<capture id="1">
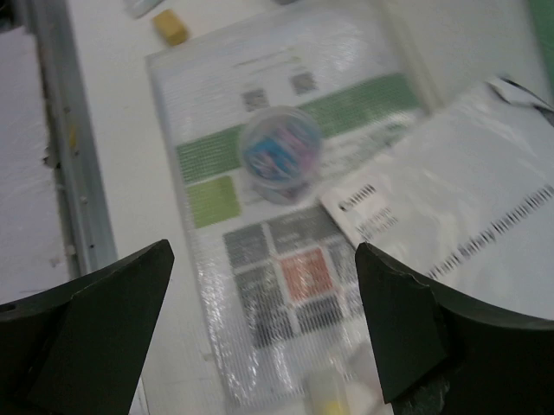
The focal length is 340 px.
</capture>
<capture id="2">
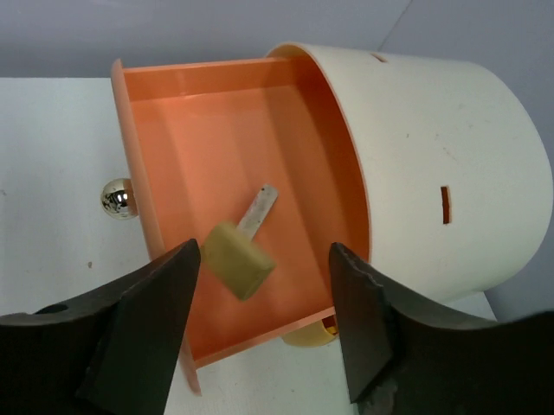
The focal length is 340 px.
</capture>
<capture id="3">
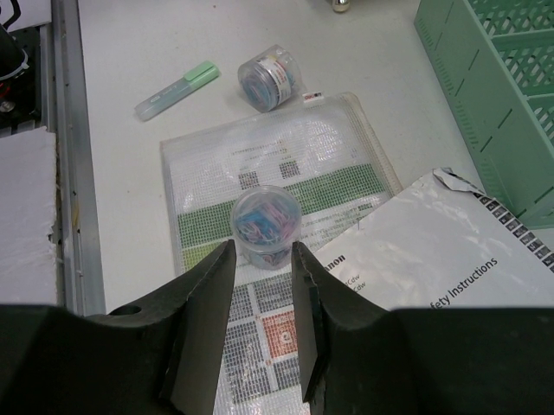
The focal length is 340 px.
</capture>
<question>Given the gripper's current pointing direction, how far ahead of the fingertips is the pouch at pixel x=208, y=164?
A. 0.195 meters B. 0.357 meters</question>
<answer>A</answer>
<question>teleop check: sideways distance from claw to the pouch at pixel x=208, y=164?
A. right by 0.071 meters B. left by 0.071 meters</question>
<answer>B</answer>
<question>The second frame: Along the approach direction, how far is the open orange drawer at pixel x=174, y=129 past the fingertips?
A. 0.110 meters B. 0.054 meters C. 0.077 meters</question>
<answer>A</answer>
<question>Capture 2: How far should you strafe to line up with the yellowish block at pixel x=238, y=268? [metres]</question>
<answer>Left by 0.013 meters.</answer>
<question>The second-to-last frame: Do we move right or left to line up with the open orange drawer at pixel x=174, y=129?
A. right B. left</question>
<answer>B</answer>
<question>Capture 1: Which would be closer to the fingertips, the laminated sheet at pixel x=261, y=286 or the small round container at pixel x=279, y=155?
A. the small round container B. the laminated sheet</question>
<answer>B</answer>
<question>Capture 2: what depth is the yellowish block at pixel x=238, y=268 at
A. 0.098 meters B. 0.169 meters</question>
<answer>B</answer>
